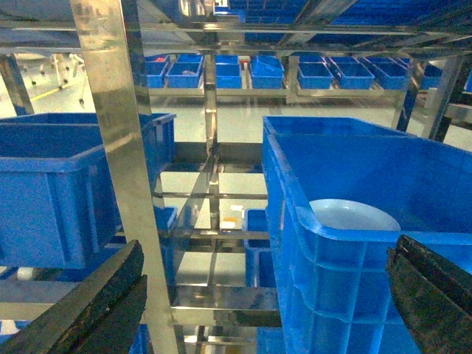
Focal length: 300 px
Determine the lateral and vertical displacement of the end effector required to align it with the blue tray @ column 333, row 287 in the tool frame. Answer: Right by 0.063 m, down by 0.119 m.
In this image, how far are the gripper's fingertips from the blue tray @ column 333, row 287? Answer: About 0.160 m.
